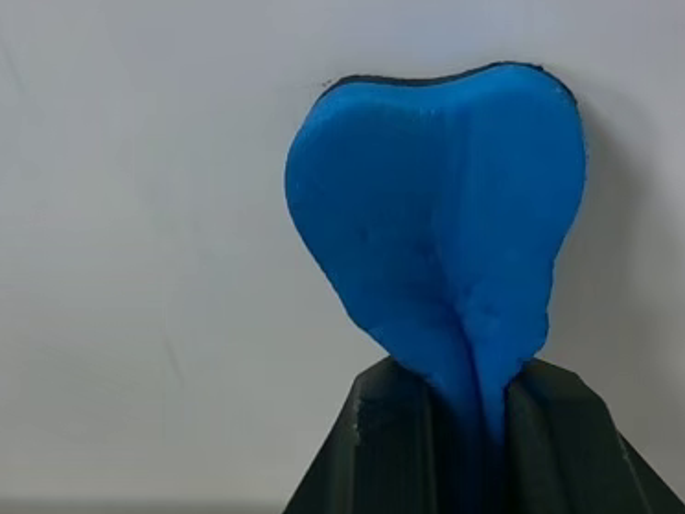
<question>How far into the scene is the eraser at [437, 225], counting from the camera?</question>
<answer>Roughly 0.082 m.</answer>
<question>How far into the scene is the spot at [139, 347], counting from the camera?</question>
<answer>Roughly 0.119 m.</answer>
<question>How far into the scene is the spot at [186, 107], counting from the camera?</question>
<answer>Roughly 0.092 m.</answer>
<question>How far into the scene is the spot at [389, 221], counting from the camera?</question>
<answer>Roughly 0.081 m.</answer>
